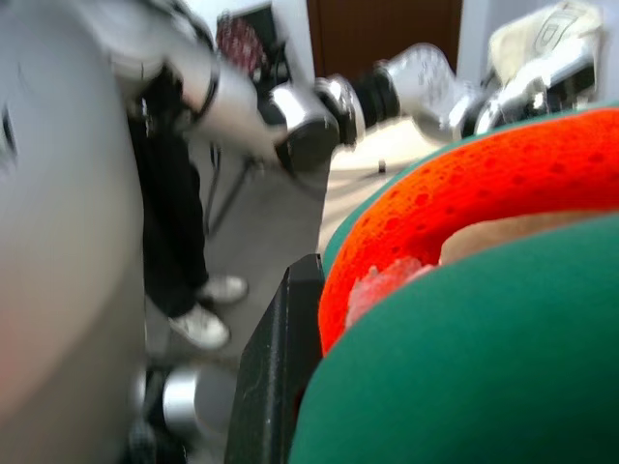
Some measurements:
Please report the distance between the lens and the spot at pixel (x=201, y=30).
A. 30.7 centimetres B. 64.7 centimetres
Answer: A
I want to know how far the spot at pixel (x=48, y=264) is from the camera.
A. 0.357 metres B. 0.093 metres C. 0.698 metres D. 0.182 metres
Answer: D
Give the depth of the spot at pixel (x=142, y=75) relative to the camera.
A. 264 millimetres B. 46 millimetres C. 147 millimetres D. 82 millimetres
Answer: A
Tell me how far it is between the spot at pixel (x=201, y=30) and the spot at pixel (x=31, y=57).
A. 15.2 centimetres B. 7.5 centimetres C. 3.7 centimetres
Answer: A
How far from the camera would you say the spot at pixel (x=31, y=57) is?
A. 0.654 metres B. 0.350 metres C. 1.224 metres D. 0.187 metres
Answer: D
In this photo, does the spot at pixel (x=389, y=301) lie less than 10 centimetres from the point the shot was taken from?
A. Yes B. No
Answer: A
